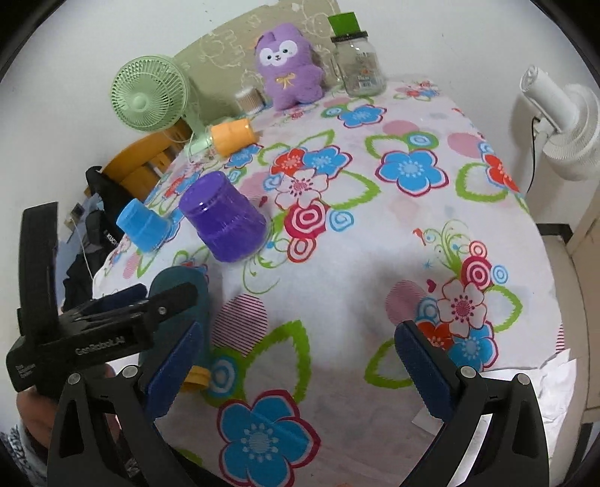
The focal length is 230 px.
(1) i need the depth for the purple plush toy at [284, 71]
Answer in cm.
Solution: Roughly 38.0cm
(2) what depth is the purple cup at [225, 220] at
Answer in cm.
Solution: Roughly 19.8cm
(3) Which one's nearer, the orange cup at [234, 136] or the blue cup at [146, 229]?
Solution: The blue cup
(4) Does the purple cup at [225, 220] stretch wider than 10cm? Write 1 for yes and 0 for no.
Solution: 0
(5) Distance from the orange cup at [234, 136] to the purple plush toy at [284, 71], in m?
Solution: Roughly 0.200m
